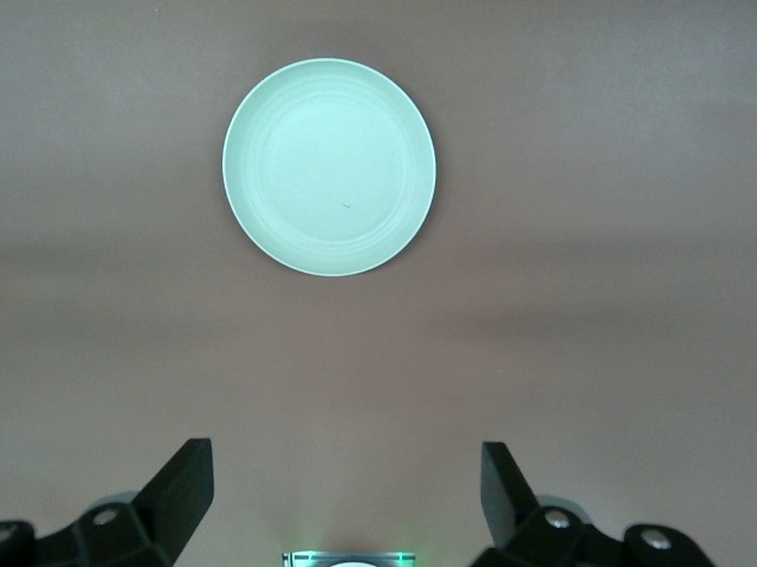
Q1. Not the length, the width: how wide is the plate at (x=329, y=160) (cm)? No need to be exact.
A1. It measures about 22 cm.

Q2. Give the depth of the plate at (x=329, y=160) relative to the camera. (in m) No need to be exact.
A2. Close to 0.50 m.

